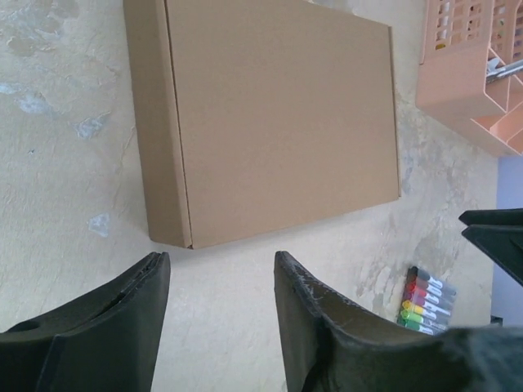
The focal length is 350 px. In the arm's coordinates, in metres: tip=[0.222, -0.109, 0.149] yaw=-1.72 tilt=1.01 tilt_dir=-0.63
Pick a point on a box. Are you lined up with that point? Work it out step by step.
Box: pixel (261, 73)
Spot straight below the gripper: (117, 235)
Gap right in the picture ≈ 0.084 m
Gap up in the picture ≈ 0.121 m
Picture right, in the arm's axes = (cos(yaw), sin(yaw)) = (cos(-1.72), sin(-1.72)) = (-0.149, -0.989)
Picture up, in the arm's axes = (-sin(yaw), cos(yaw)) = (0.989, -0.149)
Move = gap right × picture right + gap up × picture up = 0.084 × (-0.149, -0.989) + 0.121 × (0.989, -0.149) = (0.107, -0.101) m
Goal = tip + move = (0.222, -0.109) + (0.107, -0.101) = (0.329, -0.210) m
Length of the move = √(0.107² + (-0.101)²) = 0.147 m
Lined up (within 0.02 m)? 0.147 ≥ 0.02, so no
